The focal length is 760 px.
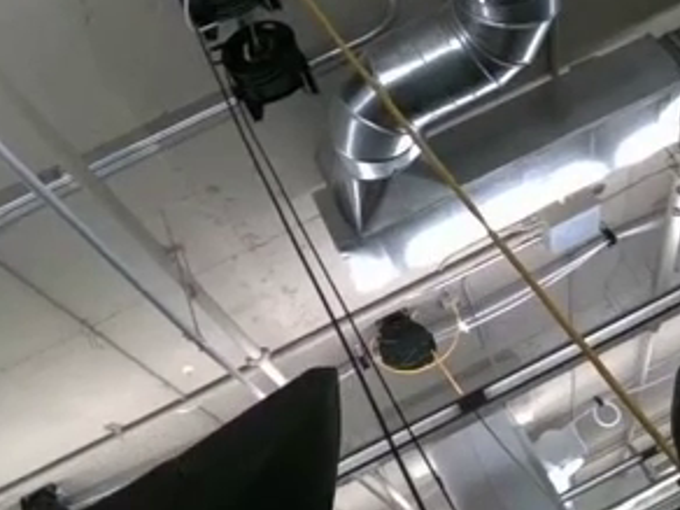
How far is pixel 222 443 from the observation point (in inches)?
3.09

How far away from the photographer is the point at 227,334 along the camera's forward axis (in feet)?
10.70

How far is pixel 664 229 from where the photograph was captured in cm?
413.4

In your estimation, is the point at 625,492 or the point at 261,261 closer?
the point at 261,261

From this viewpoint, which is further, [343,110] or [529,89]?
[529,89]

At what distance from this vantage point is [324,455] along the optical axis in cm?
9.3

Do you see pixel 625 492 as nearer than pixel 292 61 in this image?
No

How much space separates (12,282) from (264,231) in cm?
84.7

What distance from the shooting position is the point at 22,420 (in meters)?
3.24

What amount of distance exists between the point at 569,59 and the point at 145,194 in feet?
5.74

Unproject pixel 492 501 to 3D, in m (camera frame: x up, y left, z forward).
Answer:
(-1.725, -1.073, 5.130)

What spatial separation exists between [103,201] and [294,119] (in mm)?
637

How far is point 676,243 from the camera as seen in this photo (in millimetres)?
4162

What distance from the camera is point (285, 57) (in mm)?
2146

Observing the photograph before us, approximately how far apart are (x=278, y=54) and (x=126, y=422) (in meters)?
2.11

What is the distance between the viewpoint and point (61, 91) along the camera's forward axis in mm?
2073

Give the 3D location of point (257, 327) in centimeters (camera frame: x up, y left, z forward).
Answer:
(-31.7, 34.8, 335.4)

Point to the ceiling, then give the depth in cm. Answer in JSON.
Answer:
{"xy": [243, 241], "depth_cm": 285.0}
